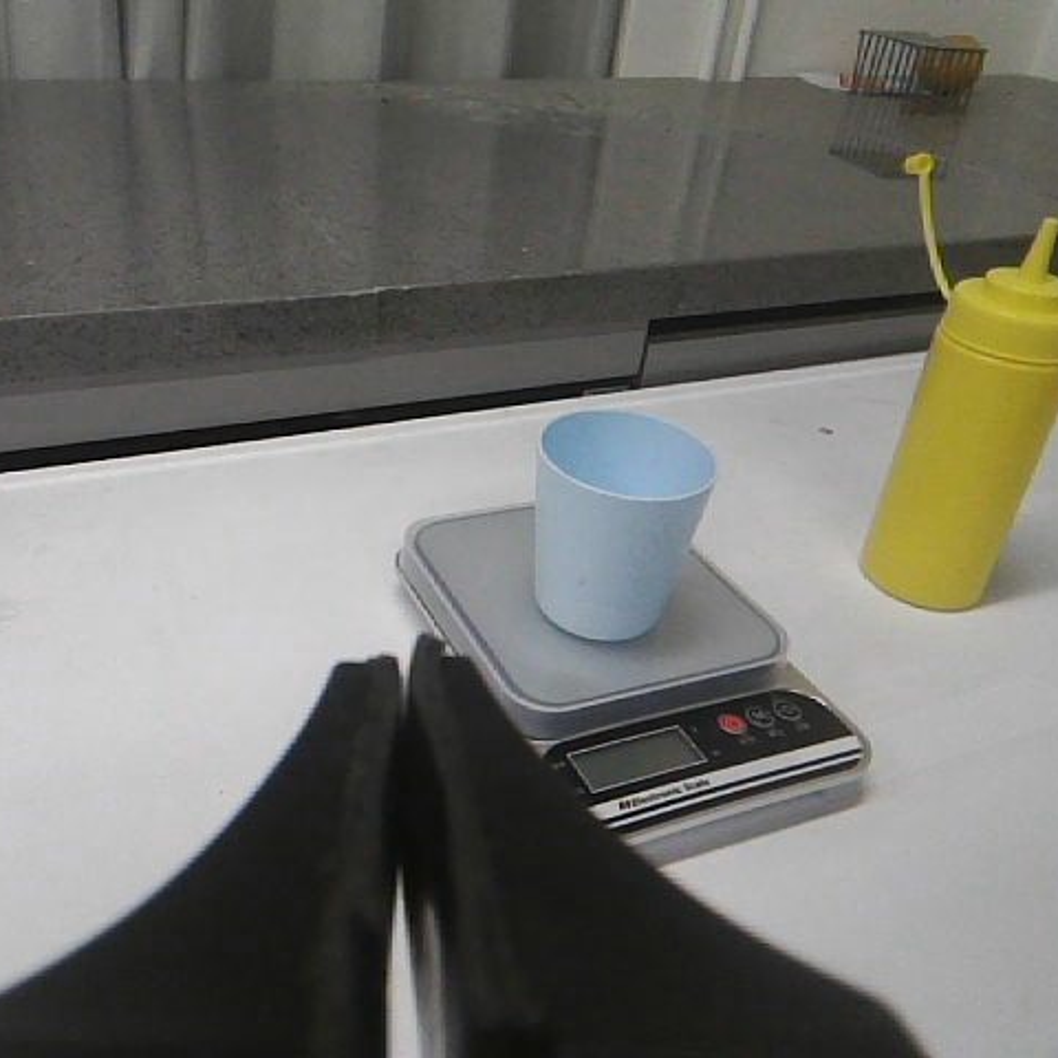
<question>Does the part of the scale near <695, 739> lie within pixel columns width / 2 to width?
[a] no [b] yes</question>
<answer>b</answer>
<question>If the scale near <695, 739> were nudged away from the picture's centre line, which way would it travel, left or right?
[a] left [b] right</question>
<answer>b</answer>
